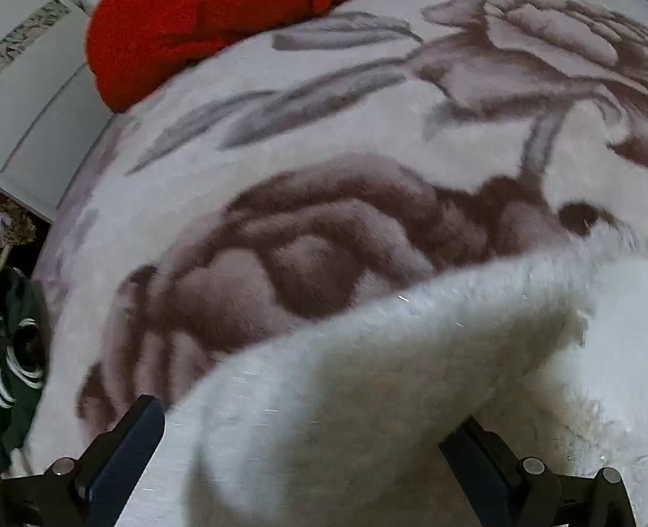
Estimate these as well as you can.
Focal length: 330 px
what is distance of point <212, 37> to the camera
A rough figure will do. Write numbers in words.
forty-six centimetres

what is distance of point <246, 142> to the camera
A rough figure will do. Write numbers in words.
twenty-eight centimetres

what is distance of point <225, 333> to the camera
A rough figure will do. Write numbers in words.
eighteen centimetres

